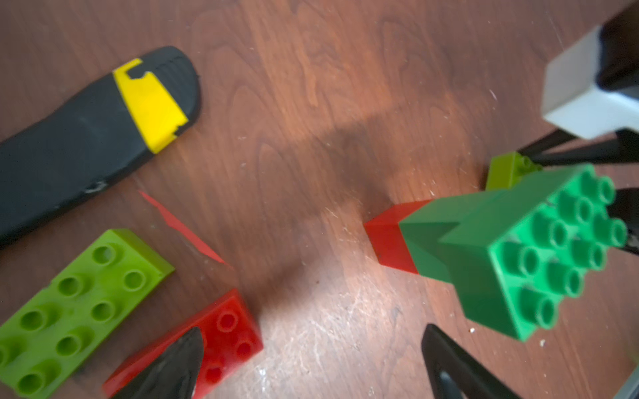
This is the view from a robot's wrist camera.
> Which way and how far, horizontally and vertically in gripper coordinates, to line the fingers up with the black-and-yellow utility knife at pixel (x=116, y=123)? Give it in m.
Left 0.095 metres; up 0.072 metres.
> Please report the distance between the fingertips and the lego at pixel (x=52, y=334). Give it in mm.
110 millimetres.
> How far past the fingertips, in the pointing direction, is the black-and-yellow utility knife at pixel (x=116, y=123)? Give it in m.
0.050 metres.
